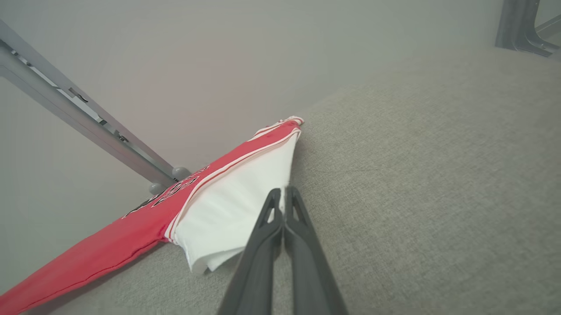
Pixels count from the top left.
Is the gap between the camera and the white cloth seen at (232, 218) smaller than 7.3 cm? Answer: no
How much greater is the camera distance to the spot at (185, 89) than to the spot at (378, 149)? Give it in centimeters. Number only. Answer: 26.6
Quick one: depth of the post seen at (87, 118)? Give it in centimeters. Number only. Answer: 42.6
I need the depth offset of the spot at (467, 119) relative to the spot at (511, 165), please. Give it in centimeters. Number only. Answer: 3.2
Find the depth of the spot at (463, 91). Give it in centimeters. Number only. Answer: 18.0
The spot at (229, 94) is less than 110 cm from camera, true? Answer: yes
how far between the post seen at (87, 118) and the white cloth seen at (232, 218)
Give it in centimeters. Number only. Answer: 47.1
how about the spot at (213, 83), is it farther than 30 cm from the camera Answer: yes
